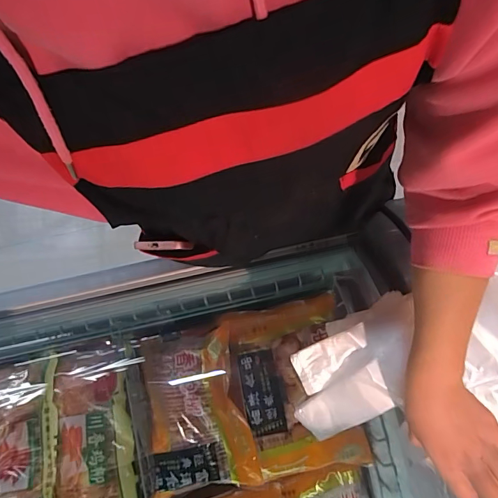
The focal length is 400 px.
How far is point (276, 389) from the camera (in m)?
0.733
